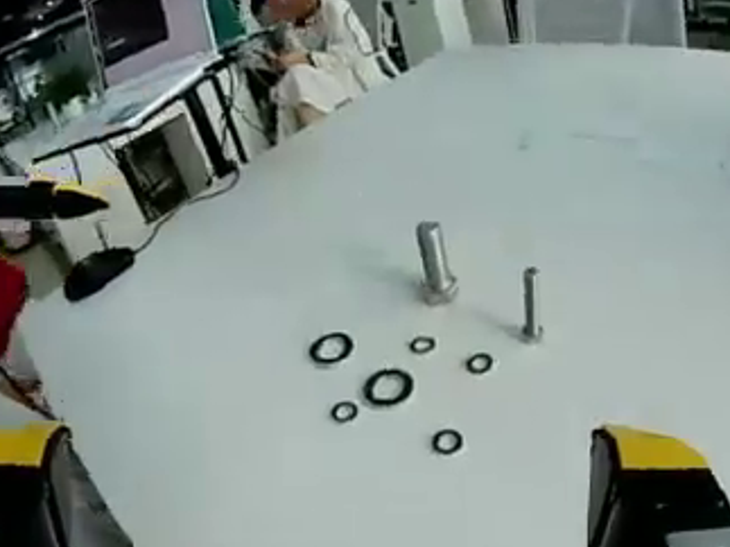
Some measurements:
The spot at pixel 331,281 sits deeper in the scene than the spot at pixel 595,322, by 0.126 metres.
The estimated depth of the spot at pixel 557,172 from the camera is 0.514 metres.
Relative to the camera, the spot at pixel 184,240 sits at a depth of 0.613 metres.
